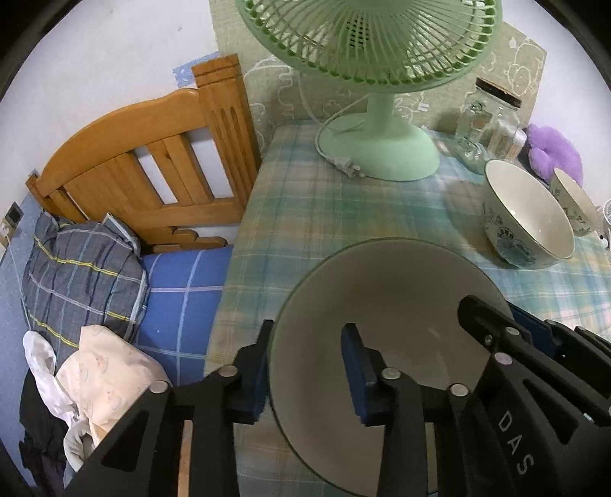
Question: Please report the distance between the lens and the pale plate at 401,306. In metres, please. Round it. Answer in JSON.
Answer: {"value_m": 0.13}

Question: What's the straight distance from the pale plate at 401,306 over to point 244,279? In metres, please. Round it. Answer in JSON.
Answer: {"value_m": 0.12}

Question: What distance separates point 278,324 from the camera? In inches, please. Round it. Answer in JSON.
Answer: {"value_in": 4}

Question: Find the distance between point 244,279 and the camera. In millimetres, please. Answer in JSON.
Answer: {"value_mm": 189}

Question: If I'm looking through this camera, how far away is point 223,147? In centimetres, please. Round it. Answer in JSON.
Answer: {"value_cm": 36}

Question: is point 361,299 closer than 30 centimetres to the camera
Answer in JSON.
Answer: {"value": true}

